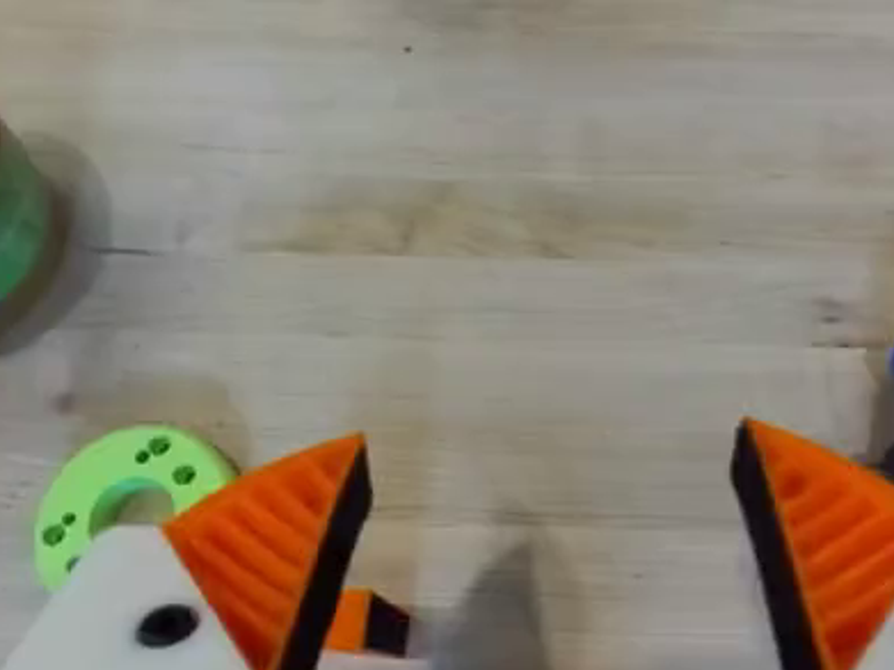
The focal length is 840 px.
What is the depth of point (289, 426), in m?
0.40
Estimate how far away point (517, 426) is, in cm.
39.6
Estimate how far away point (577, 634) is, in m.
0.36
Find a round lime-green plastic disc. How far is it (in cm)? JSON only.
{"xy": [140, 458], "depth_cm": 38.0}
